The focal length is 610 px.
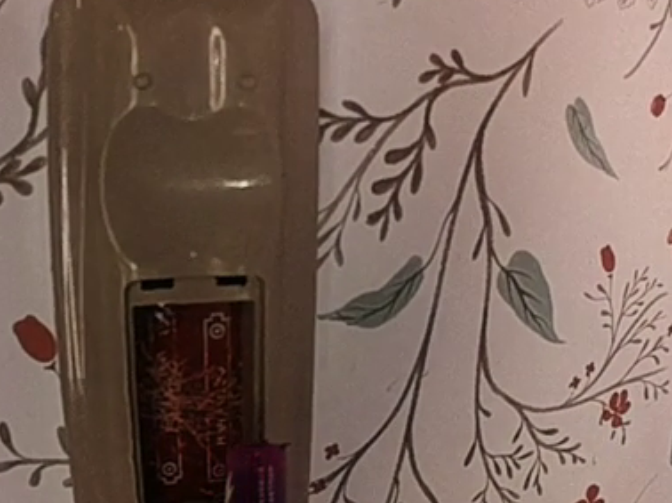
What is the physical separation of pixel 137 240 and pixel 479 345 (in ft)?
0.30

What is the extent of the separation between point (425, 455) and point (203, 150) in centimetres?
9.8

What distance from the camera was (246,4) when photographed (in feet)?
0.32

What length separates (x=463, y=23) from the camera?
0.443 ft

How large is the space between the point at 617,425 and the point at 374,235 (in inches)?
4.36

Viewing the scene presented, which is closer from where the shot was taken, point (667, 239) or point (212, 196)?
point (212, 196)

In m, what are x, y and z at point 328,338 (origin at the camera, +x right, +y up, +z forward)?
(-0.002, -0.019, 0.134)

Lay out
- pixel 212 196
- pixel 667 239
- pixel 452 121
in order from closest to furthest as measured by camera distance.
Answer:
pixel 212 196 → pixel 452 121 → pixel 667 239

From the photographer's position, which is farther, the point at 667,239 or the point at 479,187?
the point at 667,239

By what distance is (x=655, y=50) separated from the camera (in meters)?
0.16

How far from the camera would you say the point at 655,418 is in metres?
0.18

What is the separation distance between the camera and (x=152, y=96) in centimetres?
9.3

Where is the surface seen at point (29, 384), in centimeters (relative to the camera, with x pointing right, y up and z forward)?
(-6.2, -2.7, 11.1)

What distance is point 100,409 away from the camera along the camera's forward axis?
0.10m

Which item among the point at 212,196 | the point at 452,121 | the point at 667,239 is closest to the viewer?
the point at 212,196

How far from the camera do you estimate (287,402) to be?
113 mm

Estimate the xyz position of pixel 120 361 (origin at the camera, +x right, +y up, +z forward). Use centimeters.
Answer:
(-3.7, -1.9, 9.8)

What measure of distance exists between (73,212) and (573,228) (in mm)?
124

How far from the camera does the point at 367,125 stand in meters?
0.13

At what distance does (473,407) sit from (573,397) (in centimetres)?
3.7

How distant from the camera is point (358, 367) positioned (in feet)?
0.45

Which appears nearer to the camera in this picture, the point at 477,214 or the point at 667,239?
the point at 477,214

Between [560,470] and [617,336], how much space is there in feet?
0.14
